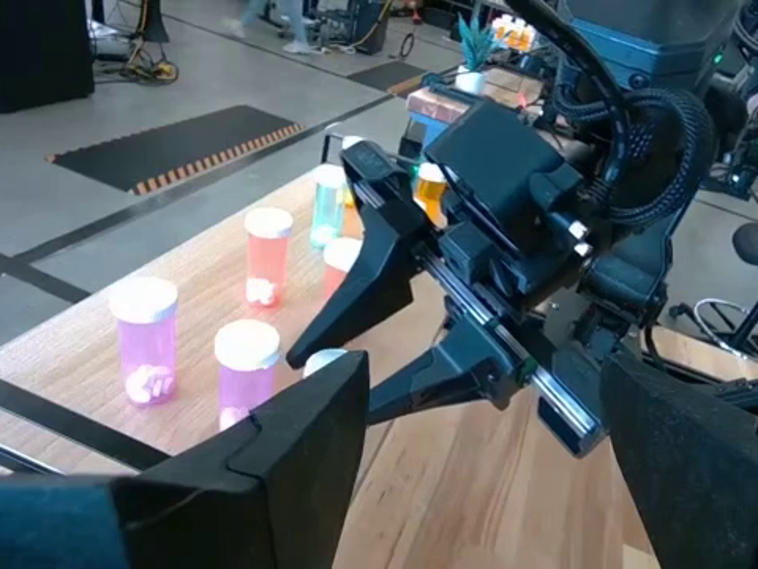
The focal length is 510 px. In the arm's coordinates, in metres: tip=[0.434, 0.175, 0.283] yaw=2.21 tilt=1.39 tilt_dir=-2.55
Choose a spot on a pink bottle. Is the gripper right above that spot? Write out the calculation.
Pink bottle: at (146, 294)
Spot straight below the gripper: below the image
Offset right in the image ~ -0.133 m
Offset up in the image ~ 0.115 m
Image right, in the arm's axes = (cos(yaw), sin(yaw)) = (cos(2.21), sin(2.21)) = (-0.597, 0.803)
Image up, in the arm's axes = (-sin(yaw), cos(yaw)) = (-0.803, -0.597)
Move = offset right * image right + offset up * image up = -0.133 * (-0.597, 0.803) + 0.115 * (-0.803, -0.597) = (-0.013, -0.175) m
Target = tip + move = (0.434, 0.175) + (-0.013, -0.175) = (0.421, 0.000) m
Distance to move = sqrt((-0.013)**2 + (-0.175)**2) = 0.175 m
Lined up (within 0.02 m)? 0.175 >= 0.02, so no
